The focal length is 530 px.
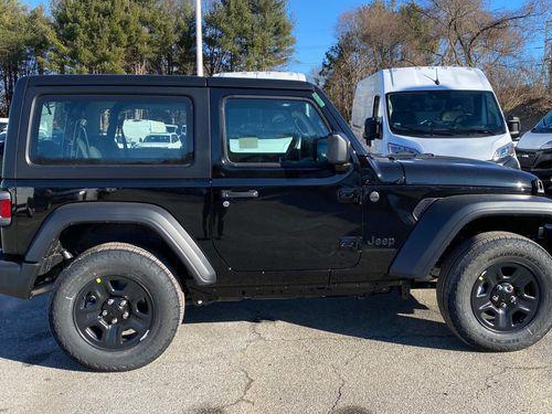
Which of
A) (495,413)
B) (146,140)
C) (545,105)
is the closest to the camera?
(495,413)

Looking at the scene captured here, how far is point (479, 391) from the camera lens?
324 centimetres

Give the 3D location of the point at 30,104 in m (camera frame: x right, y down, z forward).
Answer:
(-1.60, -0.67, 3.45)

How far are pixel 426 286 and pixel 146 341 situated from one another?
2.14m

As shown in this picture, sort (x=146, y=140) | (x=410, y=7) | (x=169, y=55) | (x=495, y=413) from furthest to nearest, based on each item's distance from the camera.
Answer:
(x=169, y=55) → (x=410, y=7) → (x=146, y=140) → (x=495, y=413)

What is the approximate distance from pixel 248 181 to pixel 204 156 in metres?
0.34

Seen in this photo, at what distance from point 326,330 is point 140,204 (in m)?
1.80

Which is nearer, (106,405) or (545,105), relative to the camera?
(106,405)

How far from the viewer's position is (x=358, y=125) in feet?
37.8

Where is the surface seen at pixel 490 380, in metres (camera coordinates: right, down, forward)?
(1.36, 1.09, 3.37)

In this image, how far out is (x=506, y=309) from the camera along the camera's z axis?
3737mm

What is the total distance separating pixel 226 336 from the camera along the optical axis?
4.17 m

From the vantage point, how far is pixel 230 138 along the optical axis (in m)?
3.55

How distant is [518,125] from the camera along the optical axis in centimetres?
838

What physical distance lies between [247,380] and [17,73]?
168ft

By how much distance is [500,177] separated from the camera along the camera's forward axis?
12.2 ft

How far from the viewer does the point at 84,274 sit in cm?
345

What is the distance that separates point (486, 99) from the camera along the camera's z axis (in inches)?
334

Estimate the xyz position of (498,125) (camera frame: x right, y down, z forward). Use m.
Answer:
(3.48, -1.28, 8.18)

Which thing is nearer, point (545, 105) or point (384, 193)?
point (384, 193)

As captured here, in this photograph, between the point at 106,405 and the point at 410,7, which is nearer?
the point at 106,405

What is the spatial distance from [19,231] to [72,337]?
2.52ft

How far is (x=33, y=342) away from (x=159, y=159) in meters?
1.83
